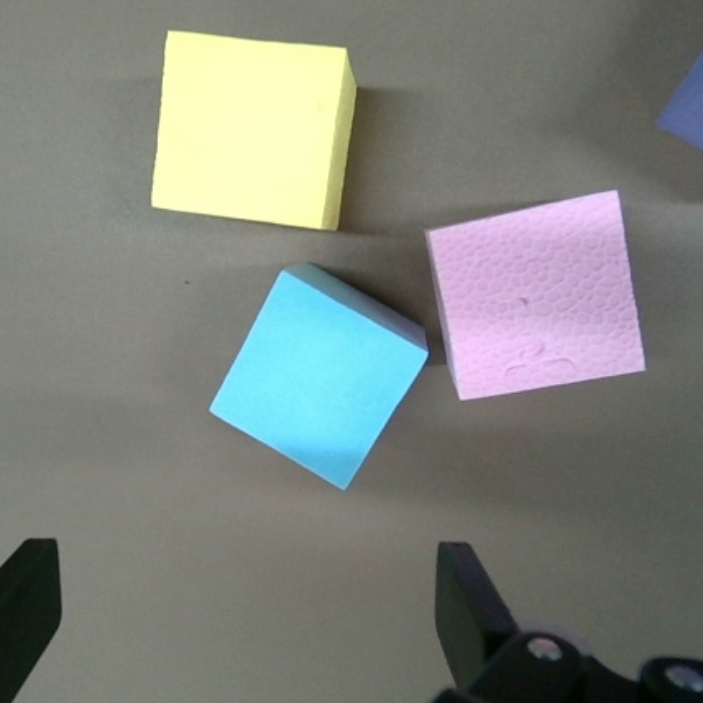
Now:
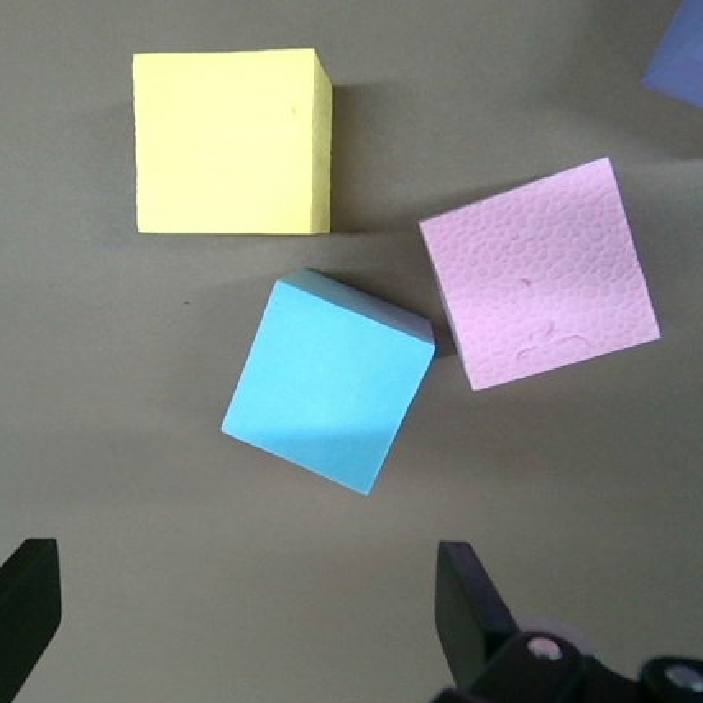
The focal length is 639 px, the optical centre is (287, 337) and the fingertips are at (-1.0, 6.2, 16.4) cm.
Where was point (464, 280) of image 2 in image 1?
[464, 291]
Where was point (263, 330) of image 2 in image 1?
[262, 318]
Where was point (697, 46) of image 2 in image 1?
out of view
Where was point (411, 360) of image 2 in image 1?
[403, 364]
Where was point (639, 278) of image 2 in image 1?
[632, 310]
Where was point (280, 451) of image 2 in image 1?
[265, 438]
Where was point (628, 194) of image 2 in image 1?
[631, 229]
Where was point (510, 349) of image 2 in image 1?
[499, 364]
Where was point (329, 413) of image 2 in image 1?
[317, 405]
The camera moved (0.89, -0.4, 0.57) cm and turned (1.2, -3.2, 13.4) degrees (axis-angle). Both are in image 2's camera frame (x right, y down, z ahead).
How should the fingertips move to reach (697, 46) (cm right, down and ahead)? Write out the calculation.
Match in image 1: out of view, so can't triangulate
Depth ≈ 19.2 cm
Right of the camera ≈ 12.5 cm
Down from the camera ≈ -8.8 cm
Offset = (right, down, depth) - fingertips = (12.5, -8.8, 19.2) - (-1.0, 6.2, 16.4) = (13.5, -15.0, 2.8) cm
Between the fingers? no
